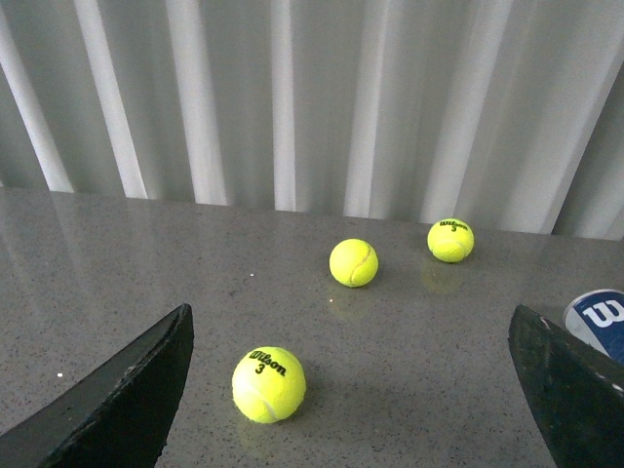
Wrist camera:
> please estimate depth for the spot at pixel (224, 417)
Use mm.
367 mm
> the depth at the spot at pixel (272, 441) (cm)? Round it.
35 cm
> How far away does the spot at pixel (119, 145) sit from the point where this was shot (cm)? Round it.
70 cm
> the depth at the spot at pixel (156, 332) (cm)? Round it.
9 cm
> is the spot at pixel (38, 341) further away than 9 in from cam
yes
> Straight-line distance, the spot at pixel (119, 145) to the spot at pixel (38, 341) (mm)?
391 mm
